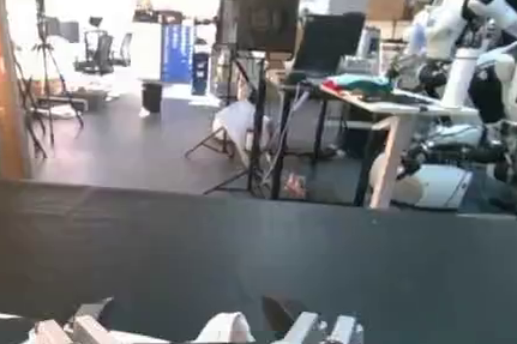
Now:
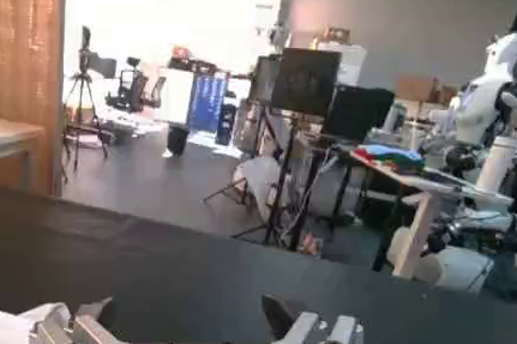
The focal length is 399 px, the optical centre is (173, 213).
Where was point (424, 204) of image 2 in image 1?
[394, 128]
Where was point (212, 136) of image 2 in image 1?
[188, 87]
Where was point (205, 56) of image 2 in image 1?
[168, 5]
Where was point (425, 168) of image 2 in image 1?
[393, 91]
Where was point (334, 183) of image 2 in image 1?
[312, 119]
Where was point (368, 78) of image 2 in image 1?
[339, 3]
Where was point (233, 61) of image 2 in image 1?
[199, 6]
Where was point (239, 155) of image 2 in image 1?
[217, 103]
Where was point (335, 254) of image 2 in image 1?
[318, 189]
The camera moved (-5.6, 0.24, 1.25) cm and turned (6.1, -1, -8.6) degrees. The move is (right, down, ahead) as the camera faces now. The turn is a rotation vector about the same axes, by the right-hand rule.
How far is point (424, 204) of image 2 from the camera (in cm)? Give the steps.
Match in image 1: (394, 128)
Lens distortion: small
With the camera's turn undone = (394, 128) rotated by (-6.1, 1, 8.6) degrees = (407, 205)
Disparity in x = 407 - 424 = -17 px
Pixels from centre = 407 - 173 = 234 px
Depth = (focal length * move right - pixels from centre * move ahead) / disparity = (399 * (-5.6) - 234 * 1.25) / (-17) = (-2234.4 - 292.5) / (-17) = -2526.9 / (-17) = 148.6 cm
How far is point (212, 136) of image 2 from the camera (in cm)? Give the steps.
Match in image 1: (188, 87)
Lens distortion: small
With the camera's turn undone = (188, 87) rotated by (-6.1, 1, 8.6) degrees = (210, 136)
Disparity in x = 210 - 212 = -2 px, too small to triangulate
Estimated depth ≈ 675.6 cm
